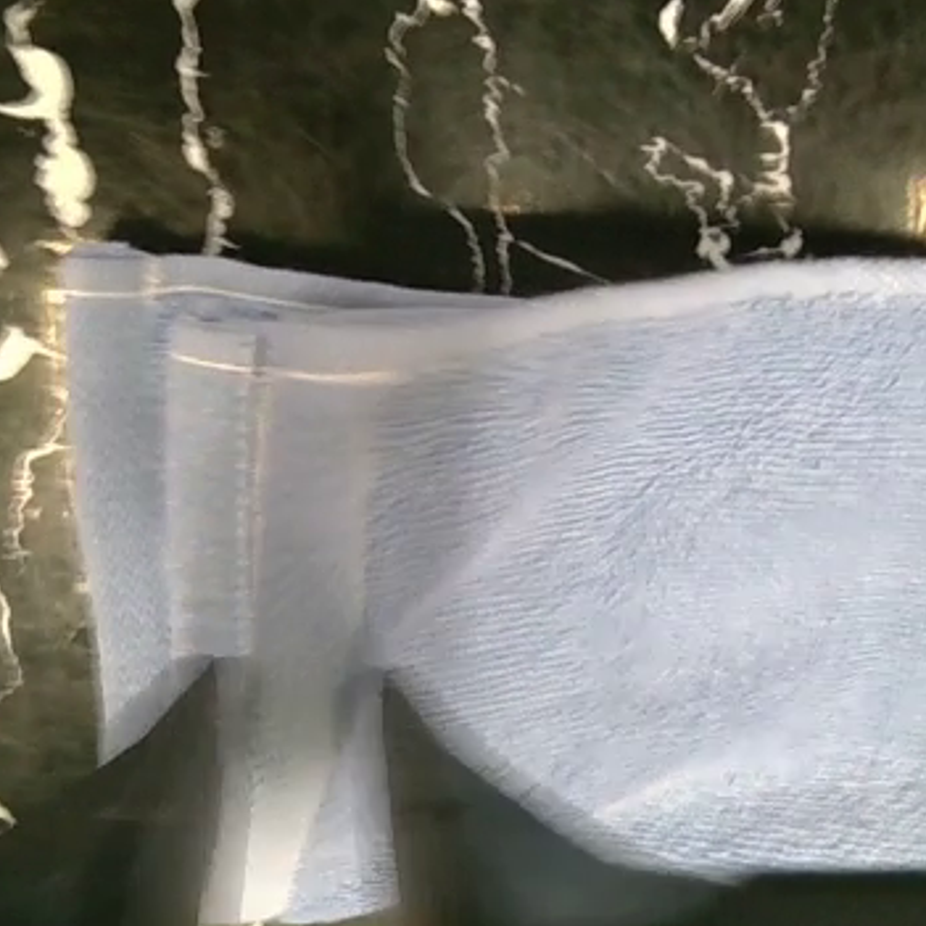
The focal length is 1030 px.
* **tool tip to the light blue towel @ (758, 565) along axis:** 0.04m.
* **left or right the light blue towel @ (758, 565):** Right.
